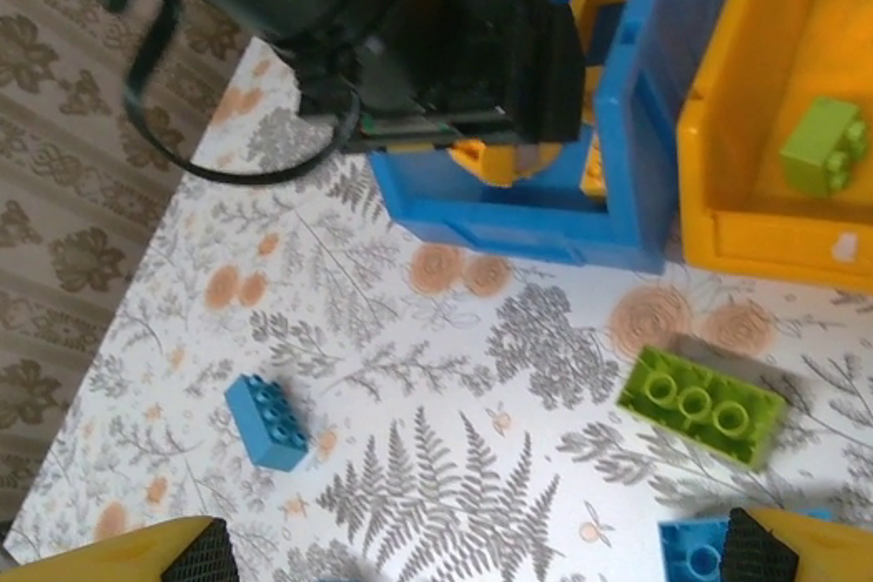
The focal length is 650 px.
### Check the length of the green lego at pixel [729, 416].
Best guess, 6.5 centimeters.

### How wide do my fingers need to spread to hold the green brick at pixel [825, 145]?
That'd be about 2.8 centimeters.

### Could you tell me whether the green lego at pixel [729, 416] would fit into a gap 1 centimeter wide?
No

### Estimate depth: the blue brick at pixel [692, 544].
It's roughly 25.8 centimeters from the lens.

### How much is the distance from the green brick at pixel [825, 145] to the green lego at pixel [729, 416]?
Straight line: 12.3 centimeters.

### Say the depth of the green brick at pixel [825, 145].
27.5 centimeters or so.

